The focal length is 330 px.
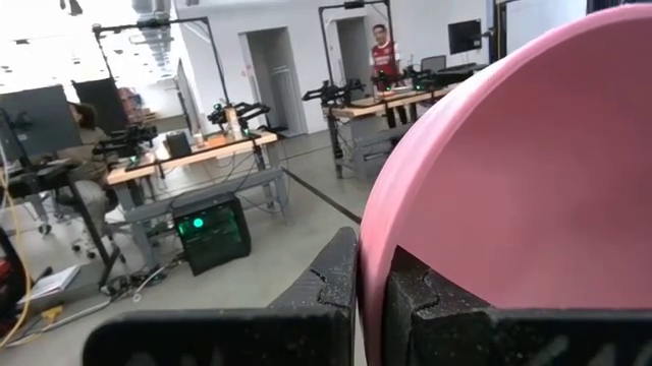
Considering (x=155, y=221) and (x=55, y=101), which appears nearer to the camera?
(x=55, y=101)

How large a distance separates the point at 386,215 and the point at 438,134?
0.076 feet

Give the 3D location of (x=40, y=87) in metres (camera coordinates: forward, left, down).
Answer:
(2.124, 1.884, -0.640)

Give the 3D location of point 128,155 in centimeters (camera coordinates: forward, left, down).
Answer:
(260.9, 159.8, -24.7)

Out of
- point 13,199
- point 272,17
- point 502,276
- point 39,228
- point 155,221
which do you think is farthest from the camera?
point 272,17

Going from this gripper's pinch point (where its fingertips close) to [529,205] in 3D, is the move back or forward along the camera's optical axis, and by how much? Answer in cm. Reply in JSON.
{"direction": "forward", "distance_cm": 3.0}

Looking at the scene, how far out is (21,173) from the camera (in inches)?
78.15

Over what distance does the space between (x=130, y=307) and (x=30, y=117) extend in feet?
4.553

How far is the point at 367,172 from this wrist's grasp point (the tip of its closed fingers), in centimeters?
336.9

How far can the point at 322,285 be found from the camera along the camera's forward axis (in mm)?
67

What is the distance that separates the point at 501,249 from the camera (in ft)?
0.455

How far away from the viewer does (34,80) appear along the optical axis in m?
3.540

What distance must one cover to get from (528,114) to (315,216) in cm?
285.8

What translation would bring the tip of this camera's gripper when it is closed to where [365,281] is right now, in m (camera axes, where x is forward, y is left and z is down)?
(-0.027, 0.001, 0.005)

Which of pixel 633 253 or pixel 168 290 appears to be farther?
pixel 168 290

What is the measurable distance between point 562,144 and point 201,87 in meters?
5.045

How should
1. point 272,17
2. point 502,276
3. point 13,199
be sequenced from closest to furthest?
point 502,276 → point 13,199 → point 272,17

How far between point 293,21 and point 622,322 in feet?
18.909

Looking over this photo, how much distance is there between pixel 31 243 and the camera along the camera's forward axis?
331.5 centimetres

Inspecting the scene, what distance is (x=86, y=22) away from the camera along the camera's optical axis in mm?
3718

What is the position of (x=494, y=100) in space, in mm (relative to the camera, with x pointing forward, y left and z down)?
(111, -56, -29)

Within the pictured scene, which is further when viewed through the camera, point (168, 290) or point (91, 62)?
point (91, 62)

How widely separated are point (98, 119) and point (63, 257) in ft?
4.231

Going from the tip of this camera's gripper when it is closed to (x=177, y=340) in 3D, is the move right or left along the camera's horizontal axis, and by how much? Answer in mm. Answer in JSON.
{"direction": "left", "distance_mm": 27}

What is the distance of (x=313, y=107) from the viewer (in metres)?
5.474

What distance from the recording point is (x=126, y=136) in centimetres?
259.8

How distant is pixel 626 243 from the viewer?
0.135 m
